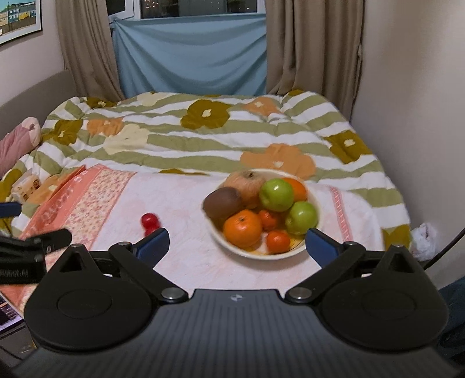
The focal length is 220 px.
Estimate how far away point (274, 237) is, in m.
0.30
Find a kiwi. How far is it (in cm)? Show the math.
Location: (223, 202)
Opposite edges: (205, 213), (239, 193)
Size in the image = sqrt((239 - 205)^2 + (213 - 193)^2) = 39 px
True size ≈ 6.0 cm
Distance from the camera = focal length * true size / size in the image = 220 * 6.0 / 39 = 33.8 cm
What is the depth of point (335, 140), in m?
0.91
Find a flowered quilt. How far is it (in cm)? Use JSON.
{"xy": [296, 133], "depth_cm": 87.8}
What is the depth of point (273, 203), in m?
0.31
